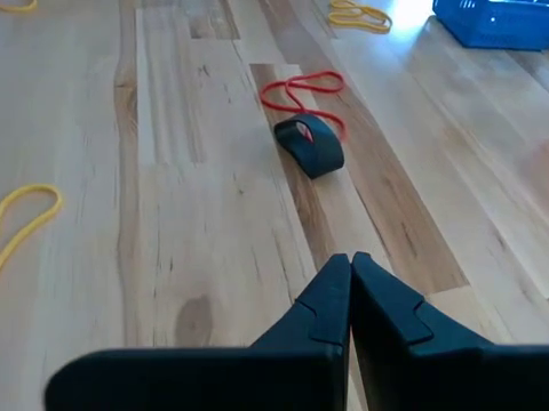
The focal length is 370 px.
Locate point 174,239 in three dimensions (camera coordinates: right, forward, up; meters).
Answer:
(-0.052, 0.205, -0.018)

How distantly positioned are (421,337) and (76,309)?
16.6cm

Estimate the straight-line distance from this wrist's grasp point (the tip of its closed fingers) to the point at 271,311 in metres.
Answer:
0.088

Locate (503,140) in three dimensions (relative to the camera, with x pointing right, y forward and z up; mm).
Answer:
(197, 297, 56)

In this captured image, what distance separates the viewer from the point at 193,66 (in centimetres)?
31.0

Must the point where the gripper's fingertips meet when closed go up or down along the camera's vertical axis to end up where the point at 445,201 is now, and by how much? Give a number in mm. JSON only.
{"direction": "up", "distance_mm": 21}

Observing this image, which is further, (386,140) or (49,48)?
(49,48)

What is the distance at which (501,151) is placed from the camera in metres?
0.288

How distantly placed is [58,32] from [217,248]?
24.2 centimetres

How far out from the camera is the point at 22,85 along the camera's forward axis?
271mm

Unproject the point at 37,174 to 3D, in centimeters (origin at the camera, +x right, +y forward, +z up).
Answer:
(-13.2, 22.4, 1.8)

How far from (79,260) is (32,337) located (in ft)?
0.125

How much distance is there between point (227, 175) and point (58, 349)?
12.4 cm

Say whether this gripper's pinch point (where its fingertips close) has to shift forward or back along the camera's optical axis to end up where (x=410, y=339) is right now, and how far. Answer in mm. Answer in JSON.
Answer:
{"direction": "back", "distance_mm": 50}

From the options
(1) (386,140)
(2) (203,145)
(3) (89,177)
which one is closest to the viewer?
(3) (89,177)

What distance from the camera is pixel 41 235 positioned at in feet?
0.655

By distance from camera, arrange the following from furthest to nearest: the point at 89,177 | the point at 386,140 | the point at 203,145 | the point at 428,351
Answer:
the point at 386,140 → the point at 203,145 → the point at 89,177 → the point at 428,351

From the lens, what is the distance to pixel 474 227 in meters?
0.232

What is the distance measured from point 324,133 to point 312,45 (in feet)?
0.536

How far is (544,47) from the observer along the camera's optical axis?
0.413 m

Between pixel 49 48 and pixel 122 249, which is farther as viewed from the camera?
pixel 49 48

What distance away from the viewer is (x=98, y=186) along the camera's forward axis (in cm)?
22.3

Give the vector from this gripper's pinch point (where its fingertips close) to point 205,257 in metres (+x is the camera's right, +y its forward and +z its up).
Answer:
(-0.059, 0.093, -0.009)

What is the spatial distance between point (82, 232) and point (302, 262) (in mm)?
115

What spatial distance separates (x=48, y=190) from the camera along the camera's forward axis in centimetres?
21.7

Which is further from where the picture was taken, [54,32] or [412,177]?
[54,32]

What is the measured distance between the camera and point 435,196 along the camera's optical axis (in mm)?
246
